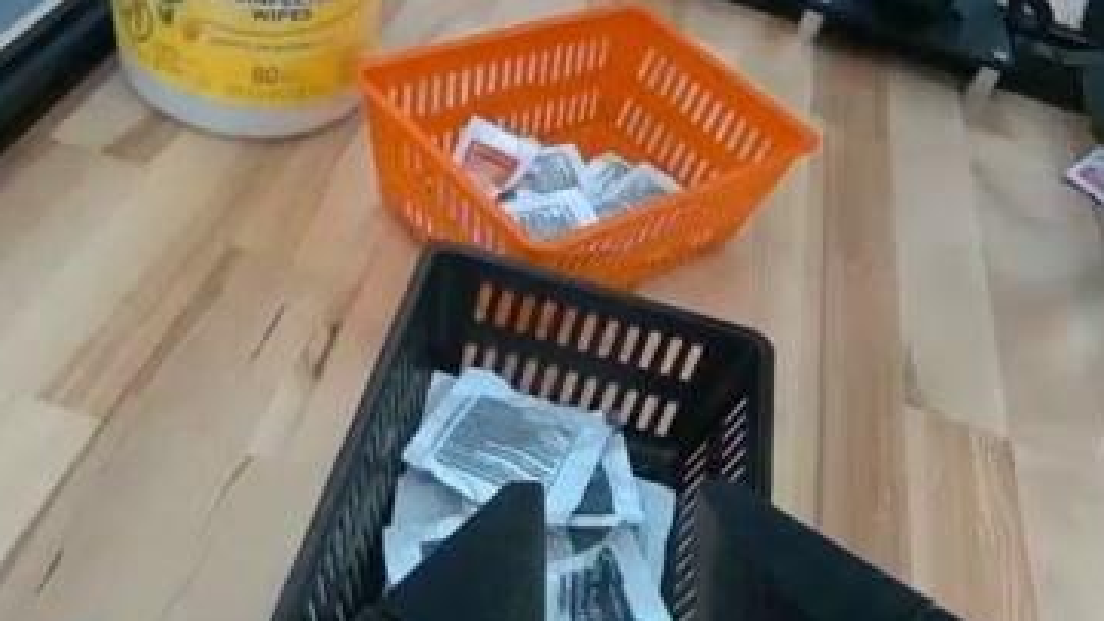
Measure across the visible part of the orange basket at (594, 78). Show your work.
Physical span: about 16.7 cm
Edges: (382, 197), (783, 110)
Span in the image = sqrt((783 - 382)^2 + (197 - 110)^2) = 410 px
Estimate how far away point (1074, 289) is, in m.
0.470
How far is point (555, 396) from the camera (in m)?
0.338
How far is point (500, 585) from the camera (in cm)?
7.8
